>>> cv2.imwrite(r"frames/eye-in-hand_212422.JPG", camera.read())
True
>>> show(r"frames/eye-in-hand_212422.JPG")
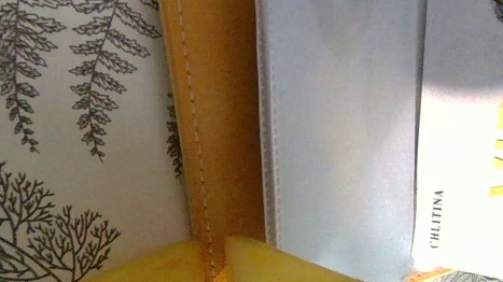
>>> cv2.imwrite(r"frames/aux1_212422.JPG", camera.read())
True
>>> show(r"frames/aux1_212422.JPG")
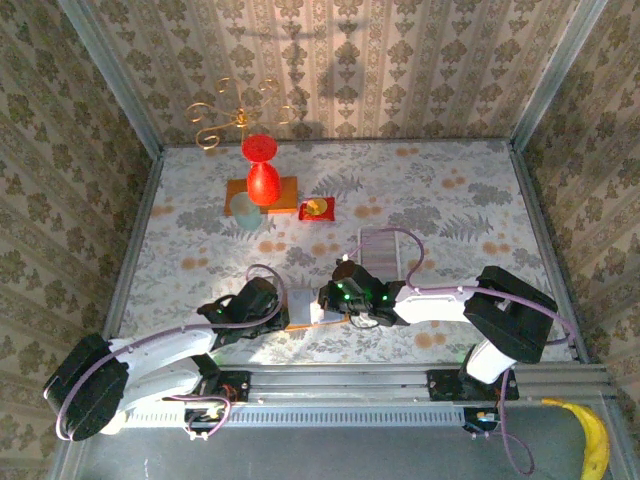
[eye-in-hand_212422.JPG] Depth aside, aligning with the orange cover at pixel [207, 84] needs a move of 2mm to the left and 37mm up.
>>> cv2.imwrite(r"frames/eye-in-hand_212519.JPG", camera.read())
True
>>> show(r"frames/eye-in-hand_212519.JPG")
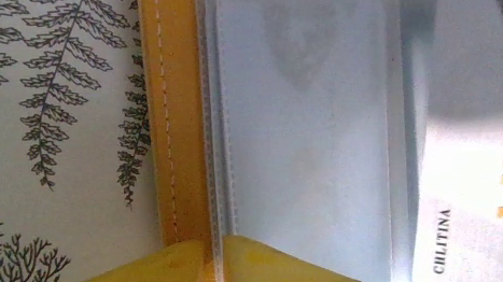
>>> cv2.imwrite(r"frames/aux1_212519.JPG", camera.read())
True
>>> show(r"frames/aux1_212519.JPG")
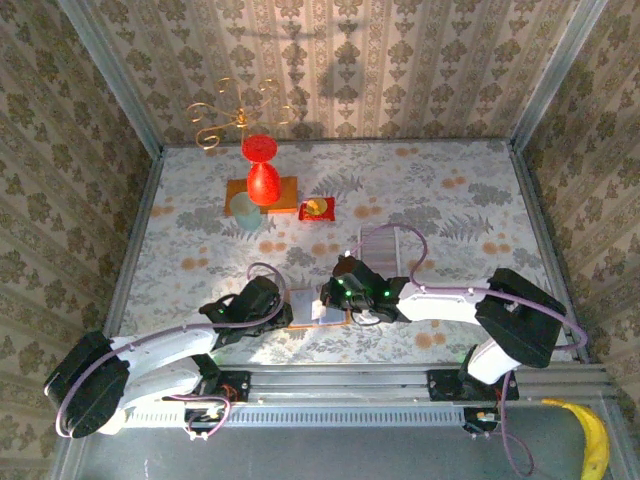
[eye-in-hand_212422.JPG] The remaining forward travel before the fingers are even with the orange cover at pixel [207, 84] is 12mm.
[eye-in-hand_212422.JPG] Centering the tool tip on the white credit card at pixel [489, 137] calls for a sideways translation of 69mm to the right.
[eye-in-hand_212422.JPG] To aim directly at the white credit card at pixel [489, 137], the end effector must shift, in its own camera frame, up.
